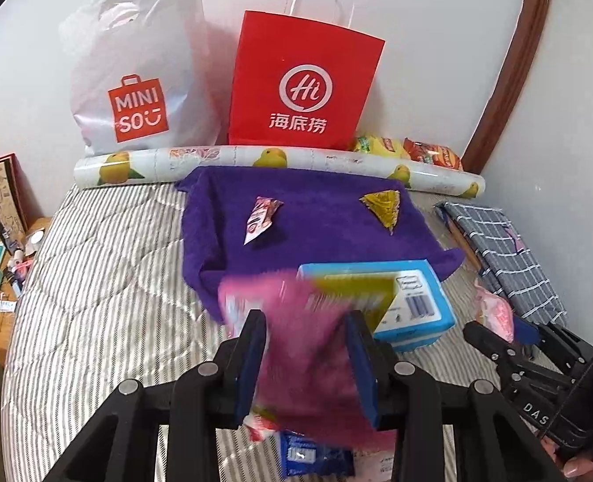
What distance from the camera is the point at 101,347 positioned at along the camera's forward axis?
0.202 meters

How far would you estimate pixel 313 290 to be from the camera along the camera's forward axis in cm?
12.5

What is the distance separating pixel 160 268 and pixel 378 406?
0.287 meters

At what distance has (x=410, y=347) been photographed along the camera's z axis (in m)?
0.257

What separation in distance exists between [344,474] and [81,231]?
0.417 metres

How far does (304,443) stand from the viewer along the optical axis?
171 mm

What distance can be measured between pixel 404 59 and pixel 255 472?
722 millimetres

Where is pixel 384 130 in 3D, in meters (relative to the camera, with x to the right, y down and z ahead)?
(0.213, -0.273, 0.601)

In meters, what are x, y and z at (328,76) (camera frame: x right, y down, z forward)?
(0.048, -0.262, 0.372)

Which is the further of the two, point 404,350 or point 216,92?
point 216,92

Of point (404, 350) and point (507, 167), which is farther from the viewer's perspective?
point (507, 167)

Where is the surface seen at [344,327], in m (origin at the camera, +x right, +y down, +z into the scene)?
(0.022, 0.039, 0.116)

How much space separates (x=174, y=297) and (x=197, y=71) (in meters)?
0.308

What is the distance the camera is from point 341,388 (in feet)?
0.390

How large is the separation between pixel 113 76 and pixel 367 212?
45.0cm

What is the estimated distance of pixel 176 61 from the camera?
28.0cm

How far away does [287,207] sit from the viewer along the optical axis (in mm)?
399

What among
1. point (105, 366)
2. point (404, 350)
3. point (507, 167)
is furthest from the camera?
point (507, 167)

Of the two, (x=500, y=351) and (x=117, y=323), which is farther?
(x=117, y=323)

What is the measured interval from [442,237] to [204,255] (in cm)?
40.5

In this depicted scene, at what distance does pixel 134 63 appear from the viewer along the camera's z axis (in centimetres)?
25.8

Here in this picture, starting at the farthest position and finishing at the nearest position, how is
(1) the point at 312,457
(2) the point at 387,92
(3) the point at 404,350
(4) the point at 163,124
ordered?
(2) the point at 387,92
(4) the point at 163,124
(3) the point at 404,350
(1) the point at 312,457

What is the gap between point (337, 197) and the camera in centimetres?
44.2
